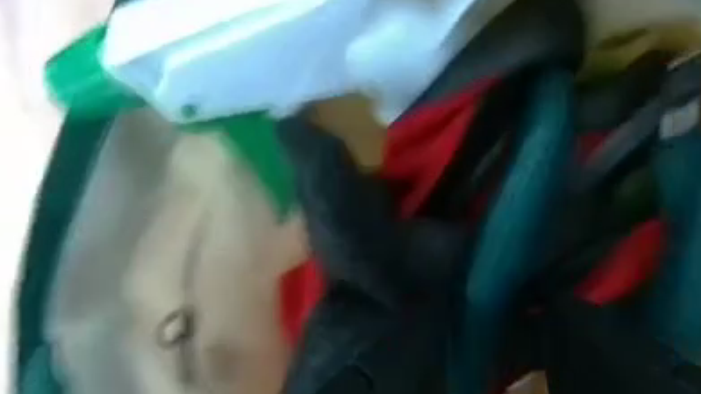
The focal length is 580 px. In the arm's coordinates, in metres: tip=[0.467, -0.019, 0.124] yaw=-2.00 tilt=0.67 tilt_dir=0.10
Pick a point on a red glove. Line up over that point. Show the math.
Red glove: at (427, 138)
Spot straight below the gripper: (488, 307)
Offset right in the picture ≈ -0.013 m
Offset up in the picture ≈ 0.035 m
Picture right, in the arm's axes = (cos(yaw), sin(yaw)) = (cos(-2.00), sin(-2.00)) = (-0.416, -0.909)
Picture up, in the arm's axes = (-sin(yaw), cos(yaw)) = (0.909, -0.416)
Move = offset right × picture right + offset up × picture up = -0.013 × (-0.416, -0.909) + 0.035 × (0.909, -0.416) = (0.037, -0.003) m
Goal = tip + move = (0.467, -0.019) + (0.037, -0.003) = (0.504, -0.022) m
Distance to move = √(0.037² + (-0.003)²) = 0.037 m
Lined up before the move (within 0.02 m)? 0.037 ≥ 0.02, so no
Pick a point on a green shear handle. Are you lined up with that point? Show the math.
Green shear handle: at (493, 328)
Spot straight below the gripper: (488, 307)
Offset right in the picture ≈ 0.001 m
Offset up in the picture ≈ -0.004 m
Picture right, in the arm's axes = (cos(yaw), sin(yaw)) = (cos(-2.00), sin(-2.00)) = (-0.416, -0.909)
Picture up, in the arm's axes = (-sin(yaw), cos(yaw)) = (0.909, -0.416)
Move = offset right × picture right + offset up × picture up = 0.001 × (-0.416, -0.909) + (-0.004) × (0.909, -0.416) = (-0.004, 0.001) m
Goal = tip + move = (0.467, -0.019) + (-0.004, 0.001) = (0.463, -0.018) m
Distance to move = √((-0.004)² + 0.001²) = 0.004 m
Lined up (within 0.02 m)? 0.004 < 0.02, so yes
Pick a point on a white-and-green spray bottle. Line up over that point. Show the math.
White-and-green spray bottle: at (325, 11)
Spot straight below the gripper: (488, 307)
Offset right in the picture ≈ -0.021 m
Offset up in the picture ≈ 0.052 m
Picture right, in the arm's axes = (cos(yaw), sin(yaw)) = (cos(-2.00), sin(-2.00)) = (-0.416, -0.909)
Picture up, in the arm's axes = (-sin(yaw), cos(yaw)) = (0.909, -0.416)
Move = offset right × picture right + offset up × picture up = -0.021 × (-0.416, -0.909) + 0.052 × (0.909, -0.416) = (0.056, -0.003) m
Goal = tip + move = (0.467, -0.019) + (0.056, -0.003) = (0.523, -0.022) m
Distance to move = √(0.056² + (-0.003)²) = 0.056 m
Lined up before the move (within 0.02 m)? 0.056 ≥ 0.02, so no
